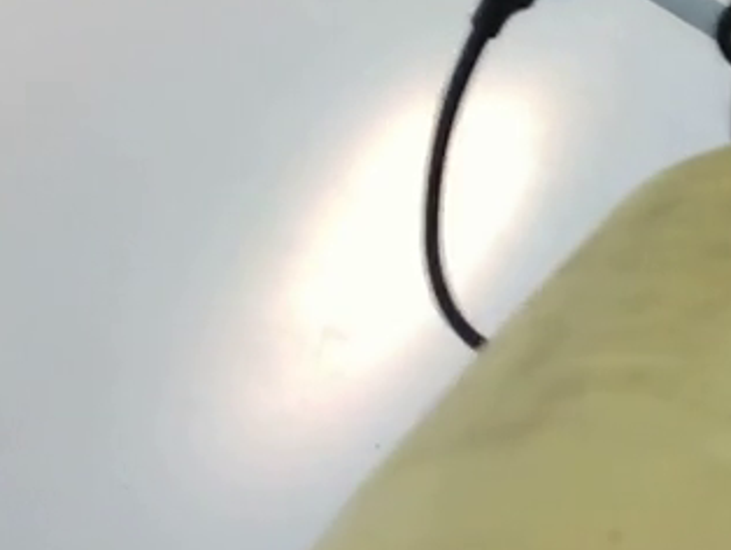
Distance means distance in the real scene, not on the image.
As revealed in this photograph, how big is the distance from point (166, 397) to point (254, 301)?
6.9cm

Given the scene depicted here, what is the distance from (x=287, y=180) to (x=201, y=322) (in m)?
0.11

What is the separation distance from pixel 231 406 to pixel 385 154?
20.3 centimetres

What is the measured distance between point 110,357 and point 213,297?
0.189ft

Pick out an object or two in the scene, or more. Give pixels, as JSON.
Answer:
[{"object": "cup", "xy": [687, 443]}]

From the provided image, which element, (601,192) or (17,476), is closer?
(17,476)

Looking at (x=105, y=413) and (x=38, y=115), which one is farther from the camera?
(x=38, y=115)

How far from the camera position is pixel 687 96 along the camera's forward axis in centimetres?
89.1

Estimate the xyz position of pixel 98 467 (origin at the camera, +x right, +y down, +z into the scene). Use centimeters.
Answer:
(-7.8, 5.7, 42.8)

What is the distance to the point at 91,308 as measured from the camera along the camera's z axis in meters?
0.47

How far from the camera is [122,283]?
49.2cm

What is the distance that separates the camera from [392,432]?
1.658 feet

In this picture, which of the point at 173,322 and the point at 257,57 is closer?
the point at 173,322

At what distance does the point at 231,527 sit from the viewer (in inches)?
17.15

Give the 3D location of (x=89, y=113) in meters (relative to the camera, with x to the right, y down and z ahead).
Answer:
(-0.106, -0.063, 0.553)

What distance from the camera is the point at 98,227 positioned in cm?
50.7

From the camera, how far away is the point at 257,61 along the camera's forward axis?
647 millimetres

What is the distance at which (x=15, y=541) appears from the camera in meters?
0.40
